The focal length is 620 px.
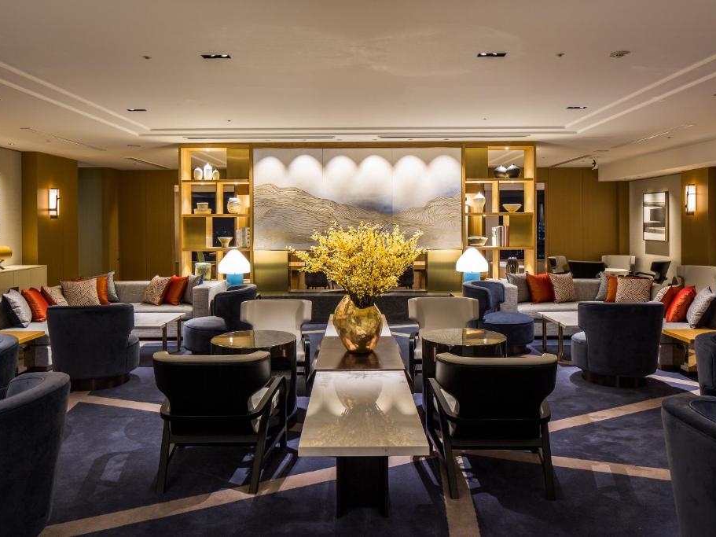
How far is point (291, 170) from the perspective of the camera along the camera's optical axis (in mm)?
9768

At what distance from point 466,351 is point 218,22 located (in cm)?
294

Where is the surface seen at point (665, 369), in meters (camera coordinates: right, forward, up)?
(3.25, 6.55, -1.07)

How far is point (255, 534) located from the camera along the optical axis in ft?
10.1

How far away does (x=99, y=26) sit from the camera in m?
4.36

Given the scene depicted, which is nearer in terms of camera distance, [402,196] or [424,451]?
[424,451]

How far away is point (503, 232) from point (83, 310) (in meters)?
6.47

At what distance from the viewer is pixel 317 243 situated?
379 inches

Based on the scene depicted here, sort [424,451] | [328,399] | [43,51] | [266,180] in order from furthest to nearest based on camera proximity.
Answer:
[266,180] > [43,51] > [328,399] > [424,451]

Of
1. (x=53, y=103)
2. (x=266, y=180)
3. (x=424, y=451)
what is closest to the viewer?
(x=424, y=451)

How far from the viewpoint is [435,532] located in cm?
308

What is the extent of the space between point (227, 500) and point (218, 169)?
11.5 m

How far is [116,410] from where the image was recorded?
17.2ft

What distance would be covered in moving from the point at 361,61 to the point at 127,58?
195 cm

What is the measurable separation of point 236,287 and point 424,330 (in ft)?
11.1

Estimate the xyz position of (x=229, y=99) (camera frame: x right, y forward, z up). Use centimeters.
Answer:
(-140, 678, 185)

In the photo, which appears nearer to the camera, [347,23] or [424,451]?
[424,451]

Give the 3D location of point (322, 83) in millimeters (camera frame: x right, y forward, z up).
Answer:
(-346, 6067, 1806)

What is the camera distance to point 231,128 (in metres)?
8.70

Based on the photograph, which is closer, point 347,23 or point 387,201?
point 347,23

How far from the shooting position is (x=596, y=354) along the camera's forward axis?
5890mm

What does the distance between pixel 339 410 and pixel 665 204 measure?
12.7 metres

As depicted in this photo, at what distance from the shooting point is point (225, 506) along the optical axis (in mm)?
3388
